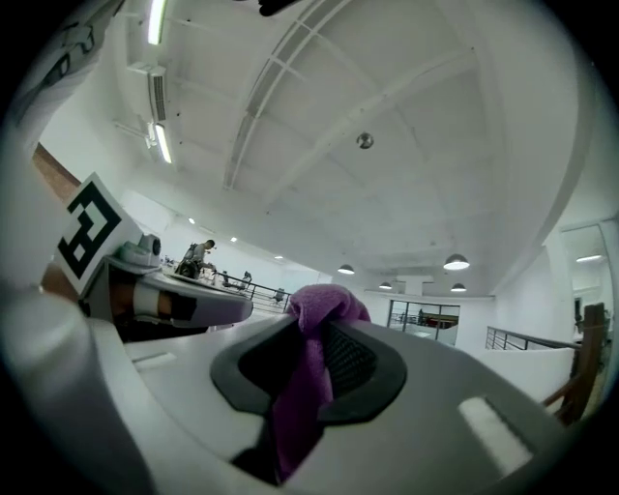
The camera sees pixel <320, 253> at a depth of 583.3 cm.
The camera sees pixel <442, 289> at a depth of 460.9 cm.
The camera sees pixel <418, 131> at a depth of 156.2 cm.
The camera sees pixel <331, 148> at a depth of 217.3 cm.
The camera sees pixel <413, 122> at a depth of 146.1 cm.
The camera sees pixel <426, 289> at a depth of 514.0 cm.
